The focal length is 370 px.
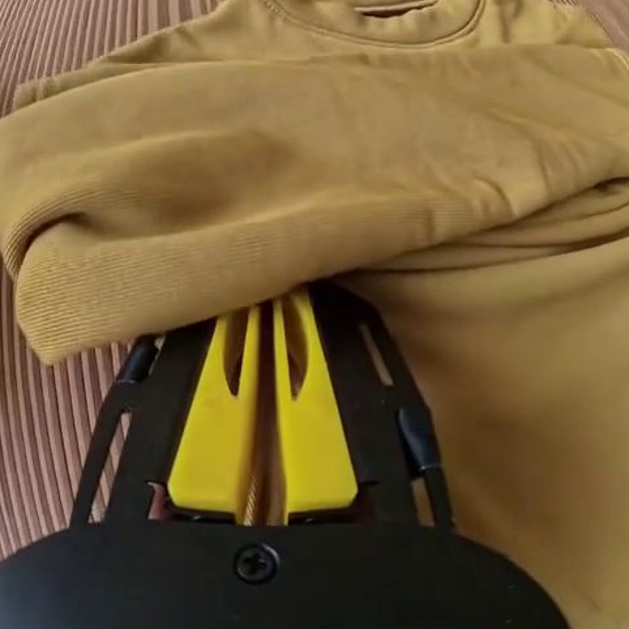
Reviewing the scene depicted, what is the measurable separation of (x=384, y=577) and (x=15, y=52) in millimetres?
390

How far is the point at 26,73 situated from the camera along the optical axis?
0.187 meters

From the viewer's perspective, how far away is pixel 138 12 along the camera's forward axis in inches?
8.14

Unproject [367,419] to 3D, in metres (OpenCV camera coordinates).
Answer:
(0.012, 0.023, 0.080)

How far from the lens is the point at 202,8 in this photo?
8.32 inches

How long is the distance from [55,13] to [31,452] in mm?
352

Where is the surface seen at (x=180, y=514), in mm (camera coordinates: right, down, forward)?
(-24, 38, 61)

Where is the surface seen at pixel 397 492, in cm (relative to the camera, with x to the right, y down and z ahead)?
(1.7, 3.5, 6.7)

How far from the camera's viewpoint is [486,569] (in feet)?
0.164

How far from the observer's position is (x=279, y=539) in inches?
2.05

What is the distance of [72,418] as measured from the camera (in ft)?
0.490

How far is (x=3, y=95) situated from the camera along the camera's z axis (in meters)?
0.181

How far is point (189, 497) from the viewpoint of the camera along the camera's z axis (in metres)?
0.062

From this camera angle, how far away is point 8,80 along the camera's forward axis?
18.4 centimetres

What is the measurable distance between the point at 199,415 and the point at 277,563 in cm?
3.7

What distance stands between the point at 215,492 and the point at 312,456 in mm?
20

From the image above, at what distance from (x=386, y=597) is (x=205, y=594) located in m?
0.027
